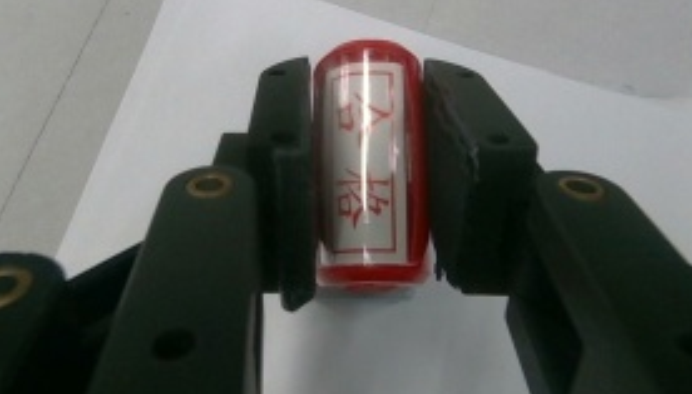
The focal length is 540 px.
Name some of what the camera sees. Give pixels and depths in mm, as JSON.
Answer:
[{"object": "red cylindrical stamp", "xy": [369, 109], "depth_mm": 103}]

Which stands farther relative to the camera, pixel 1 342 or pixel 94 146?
pixel 94 146

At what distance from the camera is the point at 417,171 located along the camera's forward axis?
10.4cm

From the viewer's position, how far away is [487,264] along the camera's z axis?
0.091 meters

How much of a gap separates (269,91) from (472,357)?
8.1 cm

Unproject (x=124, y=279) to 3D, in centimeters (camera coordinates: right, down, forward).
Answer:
(-3.1, 1.2, 7.7)

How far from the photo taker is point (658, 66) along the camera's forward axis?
0.153 m

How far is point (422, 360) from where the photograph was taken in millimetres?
134

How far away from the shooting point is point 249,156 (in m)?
0.086

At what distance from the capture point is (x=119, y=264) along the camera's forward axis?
0.252ft

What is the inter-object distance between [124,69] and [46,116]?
0.082ft

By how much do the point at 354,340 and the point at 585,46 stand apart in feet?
0.339

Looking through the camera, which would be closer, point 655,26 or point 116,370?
point 116,370

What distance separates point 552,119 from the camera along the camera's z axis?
0.479 ft

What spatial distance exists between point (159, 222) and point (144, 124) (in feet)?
0.269

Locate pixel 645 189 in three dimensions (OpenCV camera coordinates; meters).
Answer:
(0.078, -0.002, 0.145)

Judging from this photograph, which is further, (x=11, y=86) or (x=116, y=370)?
(x=11, y=86)

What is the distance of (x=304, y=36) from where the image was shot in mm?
149
